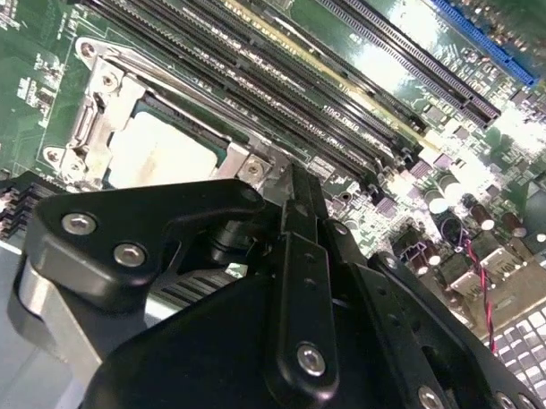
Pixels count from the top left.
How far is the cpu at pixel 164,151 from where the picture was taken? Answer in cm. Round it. Approximately 16 cm.
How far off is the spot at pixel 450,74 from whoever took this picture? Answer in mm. Approximately 130 mm.
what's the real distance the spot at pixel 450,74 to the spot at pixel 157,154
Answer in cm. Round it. Approximately 12 cm.
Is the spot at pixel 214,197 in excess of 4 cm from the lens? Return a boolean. True
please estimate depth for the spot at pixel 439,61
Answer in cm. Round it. Approximately 13 cm.
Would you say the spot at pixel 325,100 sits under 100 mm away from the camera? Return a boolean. False
